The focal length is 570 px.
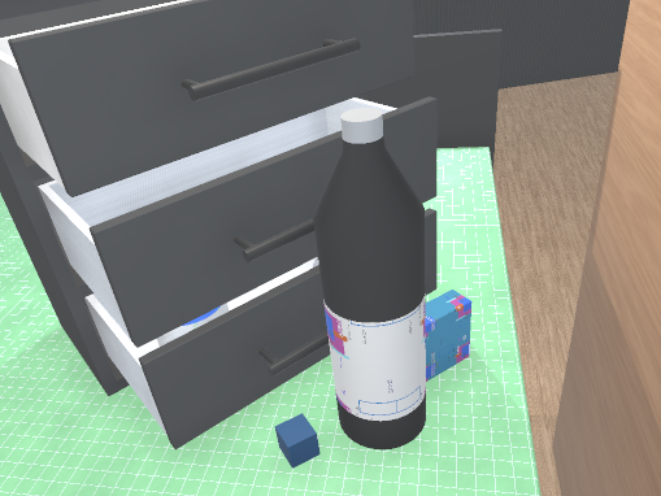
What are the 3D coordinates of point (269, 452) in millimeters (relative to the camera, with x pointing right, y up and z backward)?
(-59, -199, -548)

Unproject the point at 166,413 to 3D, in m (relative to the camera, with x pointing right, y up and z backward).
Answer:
(-0.151, -0.152, -0.518)

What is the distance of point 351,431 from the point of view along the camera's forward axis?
0.545 m

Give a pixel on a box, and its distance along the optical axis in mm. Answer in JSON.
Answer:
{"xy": [447, 331], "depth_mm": 592}

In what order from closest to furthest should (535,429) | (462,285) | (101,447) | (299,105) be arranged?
1. (299,105)
2. (101,447)
3. (462,285)
4. (535,429)

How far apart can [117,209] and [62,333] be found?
23.9cm

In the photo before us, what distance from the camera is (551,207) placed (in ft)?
8.793

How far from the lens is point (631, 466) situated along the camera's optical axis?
908mm

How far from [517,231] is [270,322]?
215.5 centimetres

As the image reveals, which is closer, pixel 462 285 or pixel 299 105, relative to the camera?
pixel 299 105

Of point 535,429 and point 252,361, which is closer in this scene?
point 252,361

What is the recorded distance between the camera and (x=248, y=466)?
536mm

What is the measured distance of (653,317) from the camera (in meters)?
0.831

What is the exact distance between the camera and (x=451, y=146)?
3.742ft

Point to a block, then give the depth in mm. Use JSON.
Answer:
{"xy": [298, 440], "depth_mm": 520}

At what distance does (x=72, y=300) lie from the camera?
0.569 m

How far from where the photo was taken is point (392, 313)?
0.456 meters

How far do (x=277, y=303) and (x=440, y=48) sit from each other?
0.689 meters

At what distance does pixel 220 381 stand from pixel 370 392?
0.489 feet

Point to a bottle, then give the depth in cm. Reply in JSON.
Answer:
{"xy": [373, 287], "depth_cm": 44.0}
